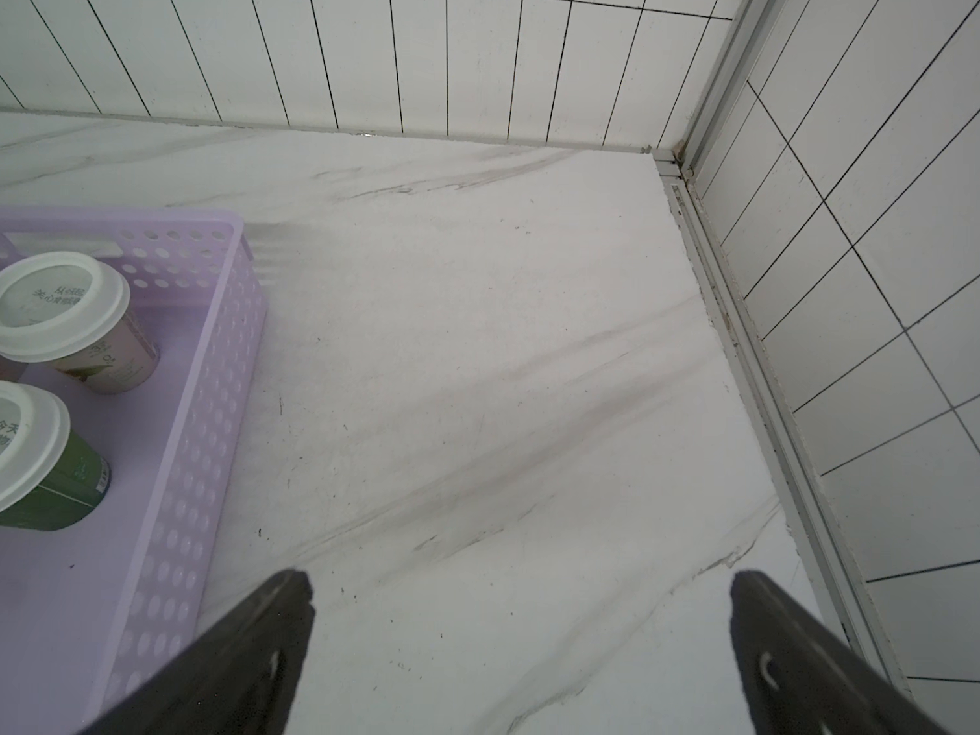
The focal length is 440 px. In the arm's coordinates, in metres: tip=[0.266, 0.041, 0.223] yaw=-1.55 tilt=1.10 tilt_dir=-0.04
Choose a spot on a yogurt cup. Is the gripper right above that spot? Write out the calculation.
Yogurt cup: pixel (7, 468)
Going straight down, the gripper lands at: (478, 654)
Gap right in the picture ≈ -0.241 m
Gap up in the picture ≈ 0.064 m
Picture right, in the arm's axes = (cos(yaw), sin(yaw)) = (cos(-1.55), sin(-1.55)) = (0.021, -1.000)
Picture up, in the arm's axes = (-sin(yaw), cos(yaw)) = (1.000, 0.021)
Move = gap right × picture right + gap up × picture up = -0.241 × (0.021, -1.000) + 0.064 × (1.000, 0.021) = (0.059, 0.242) m
New position = tip + move = (0.266, 0.041) + (0.059, 0.242) = (0.325, 0.283) m
Length of the move = √(0.059² + 0.242²) = 0.249 m
Lined up (within 0.02 m)? 0.249 ≥ 0.02, so no
